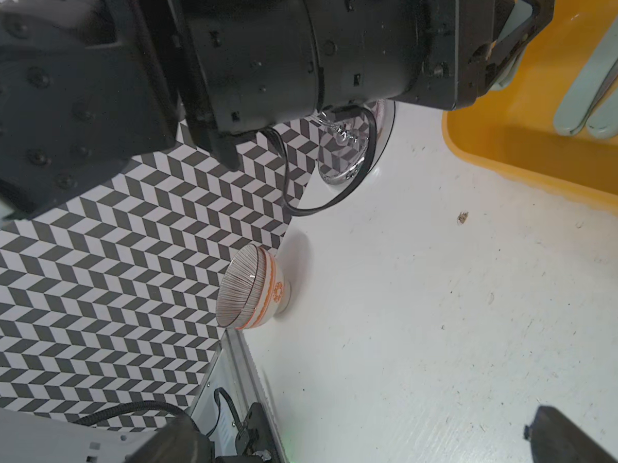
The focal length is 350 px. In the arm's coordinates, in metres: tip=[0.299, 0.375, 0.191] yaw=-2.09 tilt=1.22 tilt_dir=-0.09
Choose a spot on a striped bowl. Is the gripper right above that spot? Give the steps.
Striped bowl: pixel (255, 293)
Going straight down, the gripper lands at: (588, 452)
Error right in the image ≈ -0.295 m
Error up in the image ≈ 0.164 m
Image right, in the arm's axes = (cos(yaw), sin(yaw)) = (cos(-2.09), sin(-2.09)) = (-0.496, -0.868)
Image up, in the arm's axes = (-sin(yaw), cos(yaw)) = (0.868, -0.496)
Move = error right · image right + error up · image up = -0.295 · (-0.496, -0.868) + 0.164 · (0.868, -0.496) = (0.289, 0.175) m
Goal = tip + move = (0.299, 0.375) + (0.289, 0.175) = (0.588, 0.550) m
Distance to move = √(0.289² + 0.175²) = 0.338 m
Lined up (within 0.02 m)? 0.338 ≥ 0.02, so no
